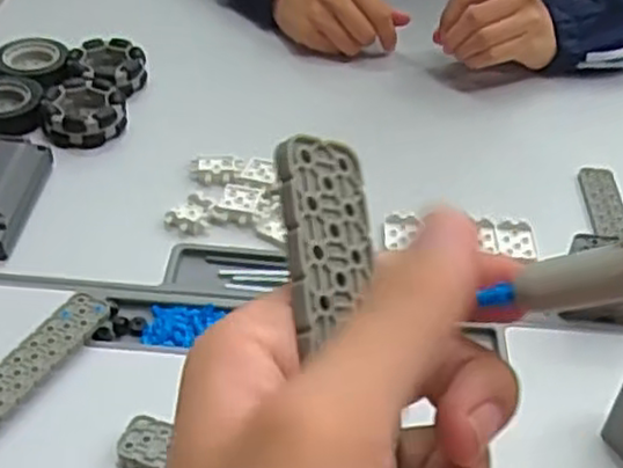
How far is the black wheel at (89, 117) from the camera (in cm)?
61.7
